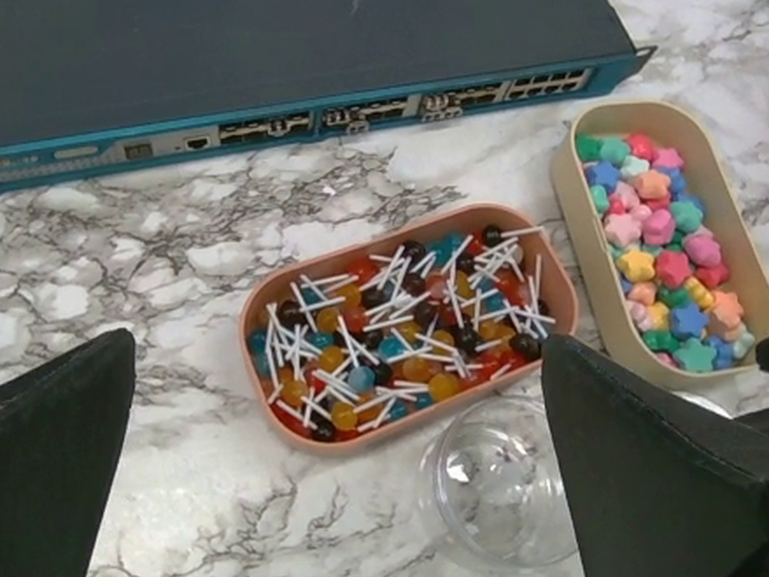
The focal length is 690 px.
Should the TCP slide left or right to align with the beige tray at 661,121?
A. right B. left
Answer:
A
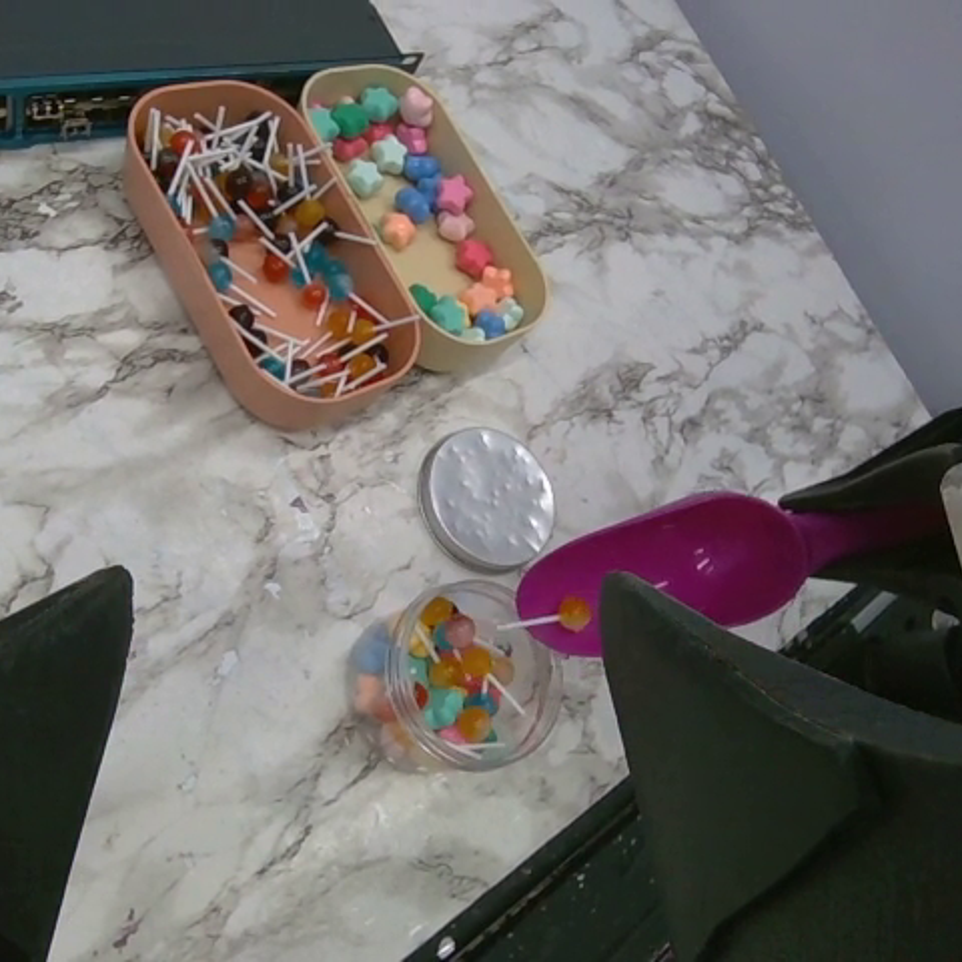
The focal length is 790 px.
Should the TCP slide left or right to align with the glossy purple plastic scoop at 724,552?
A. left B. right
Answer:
B
